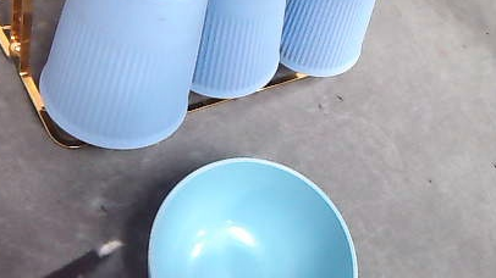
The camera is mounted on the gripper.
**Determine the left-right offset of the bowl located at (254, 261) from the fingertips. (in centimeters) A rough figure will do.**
left: 4

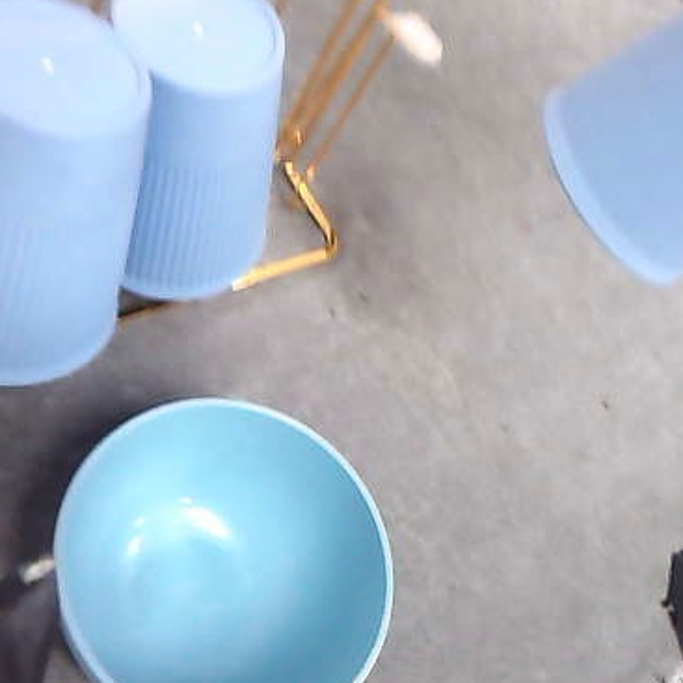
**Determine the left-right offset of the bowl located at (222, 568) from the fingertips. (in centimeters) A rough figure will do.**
left: 6

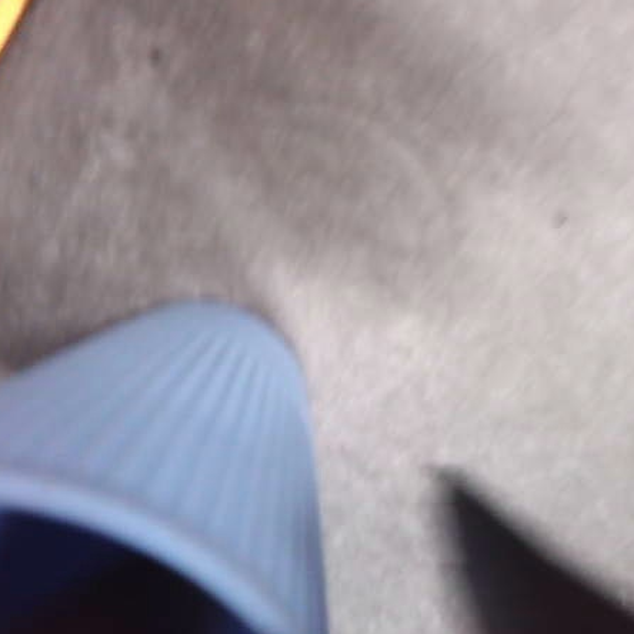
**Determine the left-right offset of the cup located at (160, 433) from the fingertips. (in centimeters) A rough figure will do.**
left: 4

